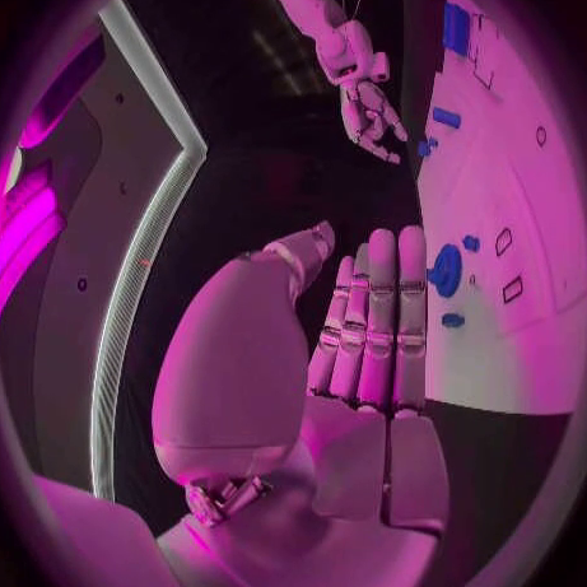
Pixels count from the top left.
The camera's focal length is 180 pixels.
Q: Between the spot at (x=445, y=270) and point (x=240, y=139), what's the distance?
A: Around 1.59 metres.
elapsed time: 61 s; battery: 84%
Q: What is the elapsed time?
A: 61 s
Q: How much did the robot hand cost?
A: I can't tell its price from the photo.
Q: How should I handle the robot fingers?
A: Gently, without forcing the joints.
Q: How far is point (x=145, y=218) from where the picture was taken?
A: Around 0.94 metres.
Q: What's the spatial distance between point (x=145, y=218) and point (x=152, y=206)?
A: Around 0.09 metres.
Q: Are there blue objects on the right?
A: Yes, several.
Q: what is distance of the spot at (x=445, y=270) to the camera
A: Around 0.18 metres.
